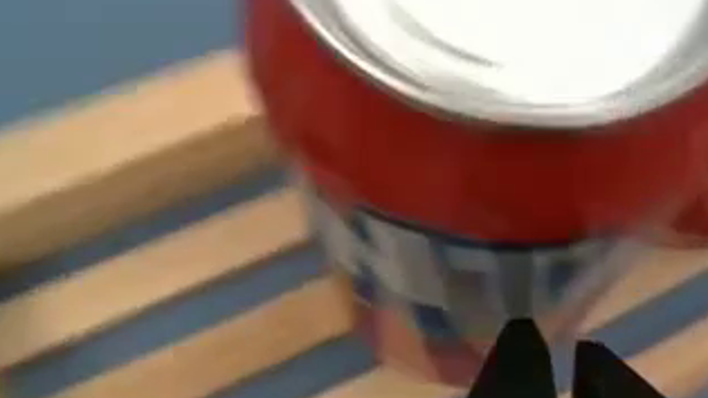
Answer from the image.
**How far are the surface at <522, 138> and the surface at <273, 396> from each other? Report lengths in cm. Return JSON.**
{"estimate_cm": 12.4}

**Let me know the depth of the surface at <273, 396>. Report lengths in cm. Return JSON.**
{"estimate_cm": 18.0}

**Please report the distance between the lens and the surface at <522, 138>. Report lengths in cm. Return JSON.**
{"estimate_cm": 7.4}

